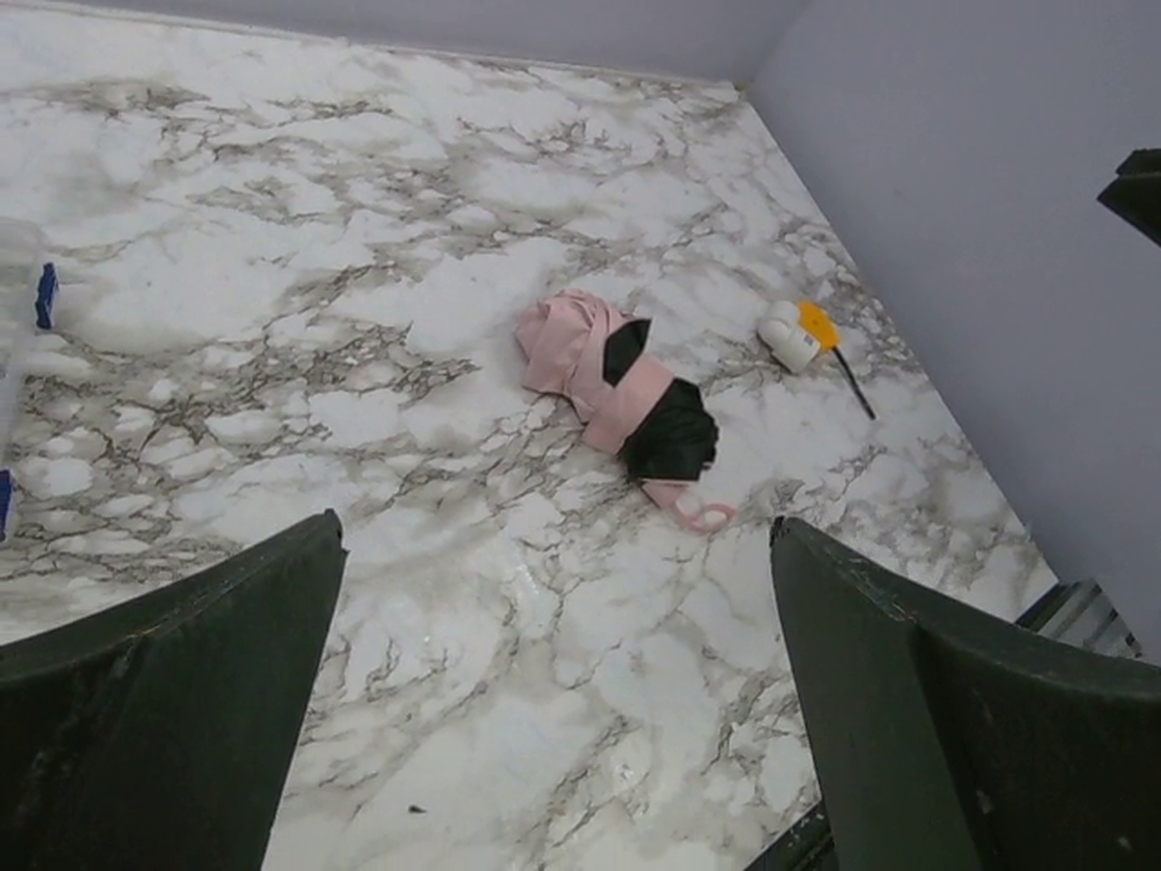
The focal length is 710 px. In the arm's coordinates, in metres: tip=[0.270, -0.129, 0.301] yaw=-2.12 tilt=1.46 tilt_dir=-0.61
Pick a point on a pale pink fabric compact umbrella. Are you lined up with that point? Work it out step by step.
Pale pink fabric compact umbrella: pixel (566, 331)
Spot straight below the gripper: (313, 745)
Offset right in the picture ≈ 0.107 m
Offset up in the picture ≈ 0.273 m
Picture right, in the arm's axes = (cos(yaw), sin(yaw)) = (cos(-2.12), sin(-2.12)) = (-0.522, -0.853)
Picture up, in the arm's axes = (-sin(yaw), cos(yaw)) = (0.853, -0.522)
Move = offset right × picture right + offset up × picture up = 0.107 × (-0.522, -0.853) + 0.273 × (0.853, -0.522) = (0.177, -0.234) m
Target = tip + move = (0.270, -0.129) + (0.177, -0.234) = (0.447, -0.363) m
Length of the move = √(0.177² + (-0.234)²) = 0.293 m
Lined up (within 0.02 m)? 0.293 ≥ 0.02, so no
